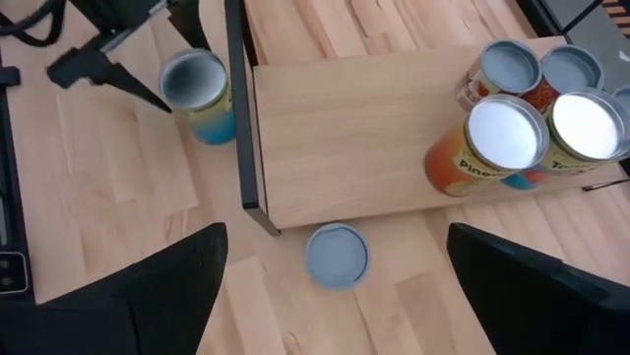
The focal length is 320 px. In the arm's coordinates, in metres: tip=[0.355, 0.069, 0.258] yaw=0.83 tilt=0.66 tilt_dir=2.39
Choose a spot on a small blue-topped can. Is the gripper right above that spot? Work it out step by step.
Small blue-topped can: at (337, 254)
Where the gripper would land: (322, 261)
Gap right in the picture ≈ 0.015 m
Gap up in the picture ≈ 0.006 m
Picture right, in the arm's axes = (cos(yaw), sin(yaw)) = (cos(0.83), sin(0.83)) = (0.675, 0.738)
Picture up, in the arm's axes = (-sin(yaw), cos(yaw)) = (-0.738, 0.675)
Move = gap right * picture right + gap up * picture up = 0.015 * (0.675, 0.738) + 0.006 * (-0.738, 0.675) = (0.006, 0.015) m
Target = tip + move = (0.355, 0.069) + (0.006, 0.015) = (0.361, 0.084) m
Length of the move = sqrt(0.006^2 + 0.015^2) = 0.016 m
Lined up (within 0.02 m)? 0.016 < 0.02, so yes
